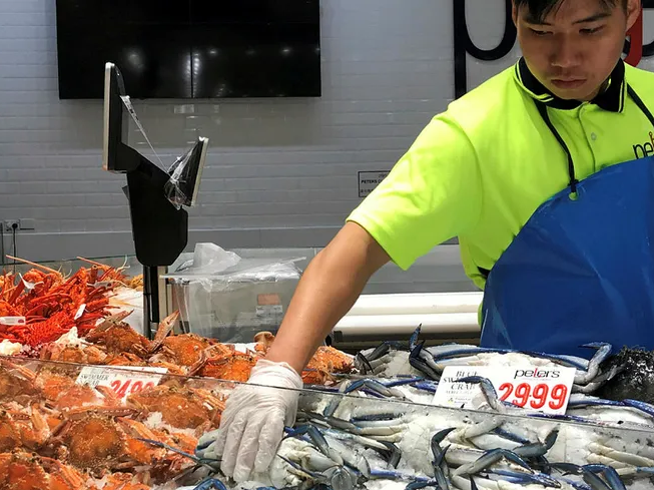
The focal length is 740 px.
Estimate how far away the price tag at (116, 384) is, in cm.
103.1
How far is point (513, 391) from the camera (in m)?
1.047
